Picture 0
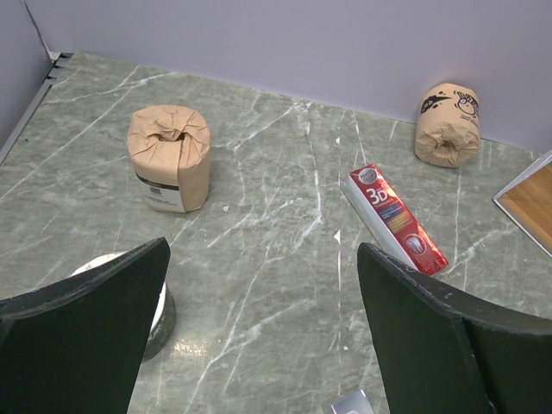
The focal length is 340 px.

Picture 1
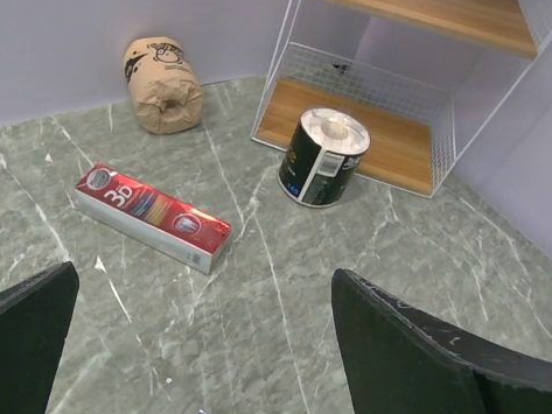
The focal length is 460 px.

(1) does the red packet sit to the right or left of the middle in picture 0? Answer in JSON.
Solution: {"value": "right"}
